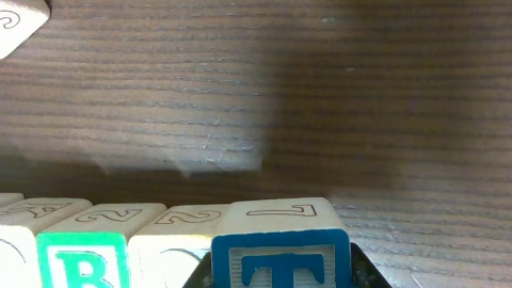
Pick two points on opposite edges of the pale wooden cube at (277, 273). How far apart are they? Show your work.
True span ~ 3.1 cm
Opposite edges: (213, 275), (350, 272)
Span in the image = sqrt((350 - 213)**2 + (275 - 272)**2) = 137 px
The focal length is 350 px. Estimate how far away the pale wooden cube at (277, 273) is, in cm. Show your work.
Depth = focal length * true span / span in the image = 350 * 3.1 / 137 = 7.9 cm
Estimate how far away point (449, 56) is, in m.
0.110
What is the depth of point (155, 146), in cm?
12.8
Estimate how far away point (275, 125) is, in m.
0.121
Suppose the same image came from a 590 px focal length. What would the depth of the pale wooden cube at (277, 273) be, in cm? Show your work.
Depth = focal length * true span / span in the image = 590 * 3.1 / 137 = 13.4 cm
